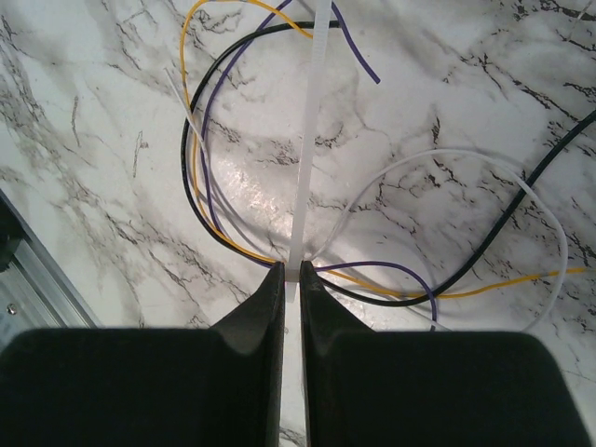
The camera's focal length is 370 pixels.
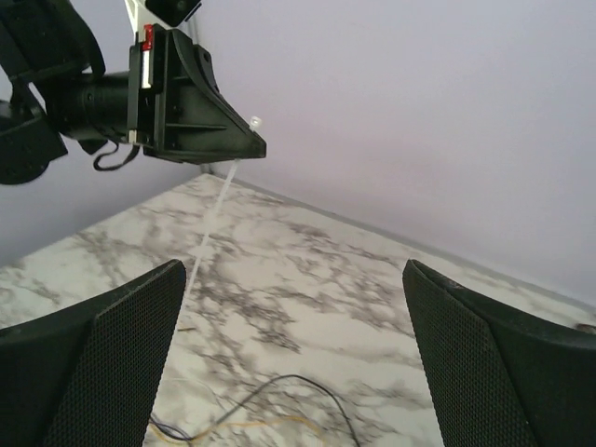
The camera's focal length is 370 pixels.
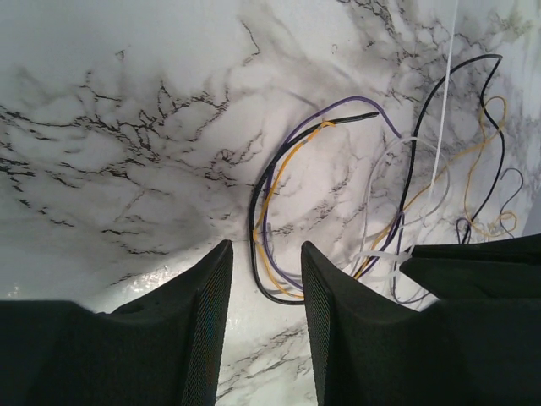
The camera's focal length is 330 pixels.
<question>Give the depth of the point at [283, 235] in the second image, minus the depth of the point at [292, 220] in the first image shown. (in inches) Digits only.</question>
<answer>21.6</answer>
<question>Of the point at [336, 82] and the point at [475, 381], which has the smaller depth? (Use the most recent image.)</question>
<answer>point at [475, 381]</answer>
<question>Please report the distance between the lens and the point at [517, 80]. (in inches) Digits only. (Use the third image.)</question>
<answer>14.9</answer>
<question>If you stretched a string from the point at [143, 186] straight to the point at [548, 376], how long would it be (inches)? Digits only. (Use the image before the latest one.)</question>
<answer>36.7</answer>
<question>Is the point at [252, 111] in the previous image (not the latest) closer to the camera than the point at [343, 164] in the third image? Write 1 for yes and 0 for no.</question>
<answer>0</answer>
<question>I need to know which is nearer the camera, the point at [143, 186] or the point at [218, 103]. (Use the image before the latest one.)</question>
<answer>point at [218, 103]</answer>
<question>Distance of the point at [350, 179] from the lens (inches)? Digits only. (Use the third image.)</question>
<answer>8.4</answer>
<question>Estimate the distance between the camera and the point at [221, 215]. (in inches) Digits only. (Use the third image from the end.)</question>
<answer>8.0</answer>
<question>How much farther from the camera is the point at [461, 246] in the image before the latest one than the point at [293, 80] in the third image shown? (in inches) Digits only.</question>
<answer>20.4</answer>
